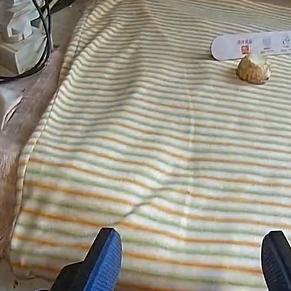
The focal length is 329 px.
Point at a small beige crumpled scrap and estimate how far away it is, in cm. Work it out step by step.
Pixel: (253, 69)
Opposite edges: (237, 66), (270, 72)
Size in the image = sqrt((270 - 237)^2 + (72 - 66)^2) = 34 px
Real size ≈ 3.5 cm
Depth = focal length * real size / size in the image = 329 * 3.5 / 34 = 33.9 cm
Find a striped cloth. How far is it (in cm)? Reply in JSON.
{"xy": [241, 159], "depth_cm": 26.7}
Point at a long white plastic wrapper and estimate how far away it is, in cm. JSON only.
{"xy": [276, 43], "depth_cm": 37.8}
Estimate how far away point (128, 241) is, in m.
0.20
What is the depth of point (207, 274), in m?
0.19
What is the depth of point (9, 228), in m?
0.20
